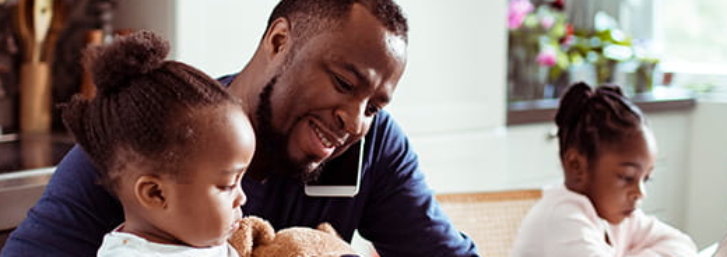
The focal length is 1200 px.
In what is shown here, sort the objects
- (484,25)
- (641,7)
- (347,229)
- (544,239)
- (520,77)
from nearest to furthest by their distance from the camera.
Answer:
(347,229)
(544,239)
(484,25)
(520,77)
(641,7)

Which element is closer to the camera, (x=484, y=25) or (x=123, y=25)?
(x=123, y=25)

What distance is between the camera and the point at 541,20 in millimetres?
4247

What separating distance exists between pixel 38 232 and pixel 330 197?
0.43 meters

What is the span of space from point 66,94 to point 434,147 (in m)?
1.05

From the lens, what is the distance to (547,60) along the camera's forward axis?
4165 millimetres

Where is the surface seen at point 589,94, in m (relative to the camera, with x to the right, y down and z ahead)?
(0.42, -0.06, 2.25)

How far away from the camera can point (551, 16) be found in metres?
4.27

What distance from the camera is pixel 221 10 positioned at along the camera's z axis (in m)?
2.85

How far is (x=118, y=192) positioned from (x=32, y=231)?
0.56ft

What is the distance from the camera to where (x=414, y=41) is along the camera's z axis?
335cm

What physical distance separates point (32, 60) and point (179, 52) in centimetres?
37

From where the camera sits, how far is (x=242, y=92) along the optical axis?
1631 mm

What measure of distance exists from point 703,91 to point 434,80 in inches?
71.9

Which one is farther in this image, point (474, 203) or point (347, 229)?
point (474, 203)

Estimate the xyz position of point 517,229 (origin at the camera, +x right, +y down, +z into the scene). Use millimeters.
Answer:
(305, 200, 2369)

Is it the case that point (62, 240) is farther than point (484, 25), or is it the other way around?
point (484, 25)

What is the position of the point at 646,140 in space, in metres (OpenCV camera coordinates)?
(0.51, 0.02, 2.19)

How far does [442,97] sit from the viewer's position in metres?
3.49

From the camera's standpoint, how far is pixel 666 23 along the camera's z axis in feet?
16.5

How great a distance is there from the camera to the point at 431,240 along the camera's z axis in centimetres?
175

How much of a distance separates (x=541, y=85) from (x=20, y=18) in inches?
80.4

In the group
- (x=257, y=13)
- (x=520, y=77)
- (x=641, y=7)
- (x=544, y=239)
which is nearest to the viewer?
(x=544, y=239)
